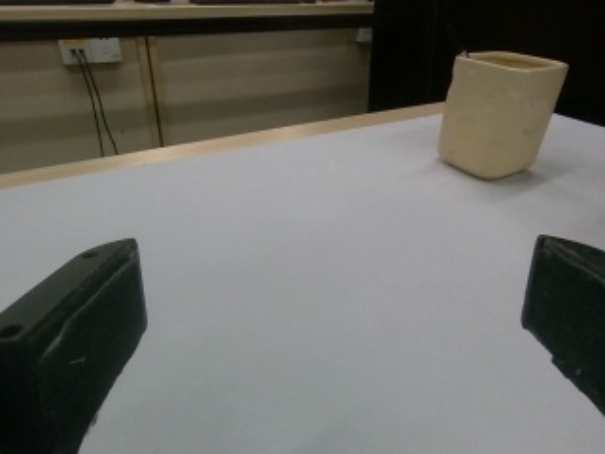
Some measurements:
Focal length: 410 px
[request] how far away is the point at (218, 135) from the camera in this shot
No need to be exact.
[reply] Approximately 163 centimetres.
[request] Tell me how far into the scene the holder located at (503, 114) sits, measured from the camera. No need to be exact.
[reply] I'd say 38 centimetres.
[request] Measured from the camera, is the point at (460, 379) farther than the point at (278, 137)?
[reply] No.
[request] what depth is the point at (241, 86) at
No need to be exact.
[reply] Its depth is about 157 centimetres.
[request] depth of the point at (604, 265)
No need to be exact.
[reply] Maybe 8 centimetres.
[request] what depth is the point at (432, 210) at
No need to be exact.
[reply] Roughly 36 centimetres from the viewpoint.
[request] Camera distance of the point at (201, 258)? No need to be exact.
[reply] Looks like 29 centimetres.
